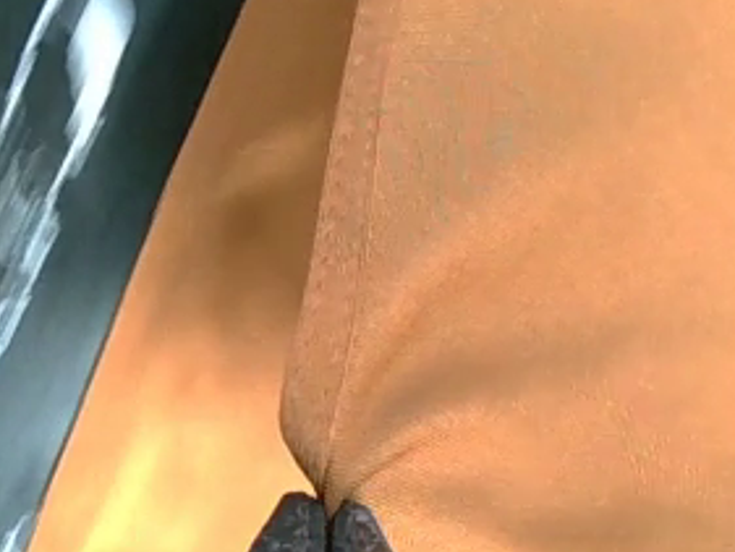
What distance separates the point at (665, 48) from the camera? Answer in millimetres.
249 millimetres or so.
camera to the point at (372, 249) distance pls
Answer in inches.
The point at (372, 249) sits about 9.0 inches away.
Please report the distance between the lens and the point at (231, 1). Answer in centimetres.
That's 22.3 centimetres.
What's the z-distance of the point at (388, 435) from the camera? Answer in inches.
9.3 inches.
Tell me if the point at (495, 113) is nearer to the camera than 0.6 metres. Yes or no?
yes
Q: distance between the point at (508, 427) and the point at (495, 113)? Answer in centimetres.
Just about 7.5 centimetres.
